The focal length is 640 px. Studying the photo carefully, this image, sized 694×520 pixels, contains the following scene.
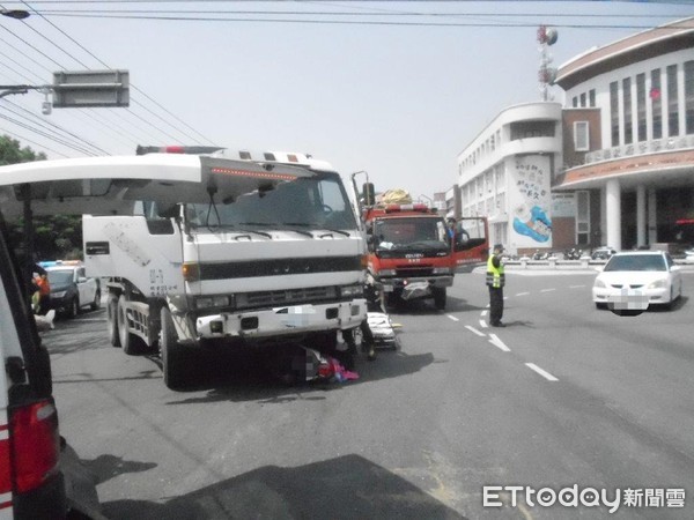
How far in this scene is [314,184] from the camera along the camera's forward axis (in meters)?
8.02

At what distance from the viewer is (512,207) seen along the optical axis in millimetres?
58656

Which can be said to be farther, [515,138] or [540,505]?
[515,138]

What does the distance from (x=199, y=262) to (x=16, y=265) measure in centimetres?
405

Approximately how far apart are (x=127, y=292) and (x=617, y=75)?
55.7m

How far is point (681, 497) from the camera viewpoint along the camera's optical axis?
4.13 meters

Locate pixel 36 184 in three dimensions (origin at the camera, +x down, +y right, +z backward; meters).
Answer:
(-0.49, -2.00, -4.12)

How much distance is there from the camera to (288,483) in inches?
181

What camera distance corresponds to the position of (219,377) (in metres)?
8.52

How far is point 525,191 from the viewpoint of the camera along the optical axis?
58.9 meters

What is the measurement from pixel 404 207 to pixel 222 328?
407 inches

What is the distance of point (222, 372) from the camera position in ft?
29.0

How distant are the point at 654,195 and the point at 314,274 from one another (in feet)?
187

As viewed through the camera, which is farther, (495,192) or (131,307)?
(495,192)

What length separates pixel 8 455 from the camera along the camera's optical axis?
85.4 inches

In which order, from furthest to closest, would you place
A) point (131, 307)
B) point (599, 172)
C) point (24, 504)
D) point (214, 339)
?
point (599, 172) → point (131, 307) → point (214, 339) → point (24, 504)

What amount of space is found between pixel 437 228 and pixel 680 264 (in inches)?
1252

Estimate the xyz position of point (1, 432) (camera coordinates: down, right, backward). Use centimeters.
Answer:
(58, -116, -216)

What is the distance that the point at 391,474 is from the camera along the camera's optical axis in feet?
15.4

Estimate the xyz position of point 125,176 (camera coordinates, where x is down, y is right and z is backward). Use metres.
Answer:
(-0.54, -1.42, -4.10)

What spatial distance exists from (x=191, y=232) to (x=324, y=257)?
1604 mm

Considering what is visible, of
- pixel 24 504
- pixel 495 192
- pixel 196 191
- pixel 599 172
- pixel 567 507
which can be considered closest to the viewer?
pixel 24 504

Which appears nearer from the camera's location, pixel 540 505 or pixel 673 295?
pixel 540 505
